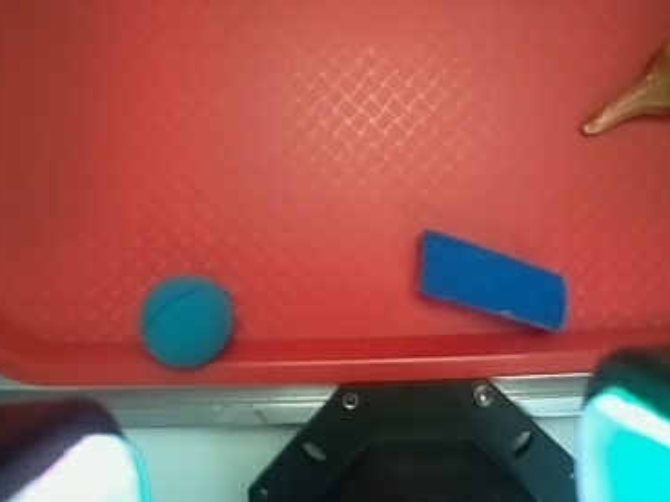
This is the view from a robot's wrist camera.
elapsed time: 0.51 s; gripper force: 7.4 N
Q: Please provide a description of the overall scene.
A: A red tray with a textured surface holds a teal-blue ball, a blue block-like piece and a shiny brownish object that is partly cut off at the right edge. Below the tray are a metallic edge and a black mounting part with screws, with blurred gripper fingers in the lower corners.
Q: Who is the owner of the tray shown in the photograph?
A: The photograph cannot show that.
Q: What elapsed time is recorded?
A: 0.51 s
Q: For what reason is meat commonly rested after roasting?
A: Resting allows the meat to retain more of its juices when it is carved.
Q: Work out how far the blue ball @ (188, 319) is from point (295, 102). I need it in centimeters. A rough figure will do.
A: 12 cm
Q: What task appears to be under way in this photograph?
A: Possibly picking objects from a tray.
